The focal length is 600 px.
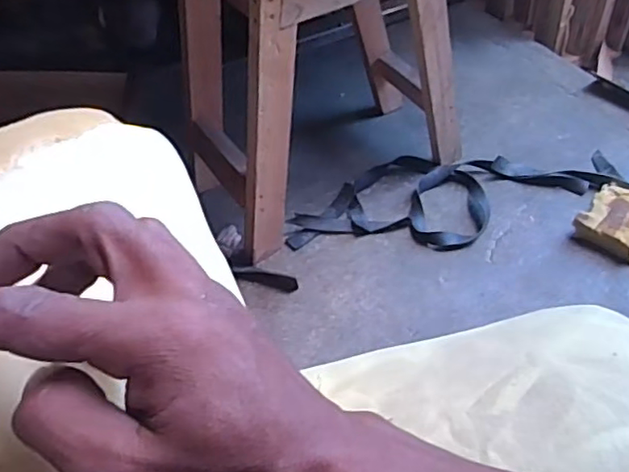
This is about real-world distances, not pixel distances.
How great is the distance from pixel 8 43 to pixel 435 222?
903 mm

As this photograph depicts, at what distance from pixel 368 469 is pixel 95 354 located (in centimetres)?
10.1

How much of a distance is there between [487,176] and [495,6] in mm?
705

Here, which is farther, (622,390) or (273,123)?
(273,123)

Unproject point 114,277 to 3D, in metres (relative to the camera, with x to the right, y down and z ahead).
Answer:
(-0.068, 0.015, 0.236)

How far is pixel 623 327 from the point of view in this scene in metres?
0.524

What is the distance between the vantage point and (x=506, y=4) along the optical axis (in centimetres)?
153.3

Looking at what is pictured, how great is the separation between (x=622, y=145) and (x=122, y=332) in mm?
1174

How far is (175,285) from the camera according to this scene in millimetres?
234

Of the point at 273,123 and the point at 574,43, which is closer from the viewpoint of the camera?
the point at 273,123

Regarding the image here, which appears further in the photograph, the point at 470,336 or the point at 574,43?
the point at 574,43

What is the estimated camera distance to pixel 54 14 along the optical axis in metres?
1.314

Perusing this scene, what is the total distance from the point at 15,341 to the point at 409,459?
0.140 meters

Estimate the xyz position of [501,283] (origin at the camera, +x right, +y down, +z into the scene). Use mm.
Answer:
(307, 79, 938)

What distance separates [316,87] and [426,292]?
0.633 metres

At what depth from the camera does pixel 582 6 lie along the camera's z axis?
54.94 inches

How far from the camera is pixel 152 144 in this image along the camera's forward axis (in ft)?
1.758

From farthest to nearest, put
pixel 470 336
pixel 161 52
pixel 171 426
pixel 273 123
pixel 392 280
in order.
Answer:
pixel 161 52, pixel 392 280, pixel 273 123, pixel 470 336, pixel 171 426

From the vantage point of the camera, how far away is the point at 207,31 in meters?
0.985

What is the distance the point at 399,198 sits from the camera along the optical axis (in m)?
1.088

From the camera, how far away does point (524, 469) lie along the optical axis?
374 millimetres

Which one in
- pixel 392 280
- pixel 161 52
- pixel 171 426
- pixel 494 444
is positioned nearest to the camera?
pixel 171 426

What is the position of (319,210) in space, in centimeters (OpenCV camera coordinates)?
(1.7, -4.6, 109.1)
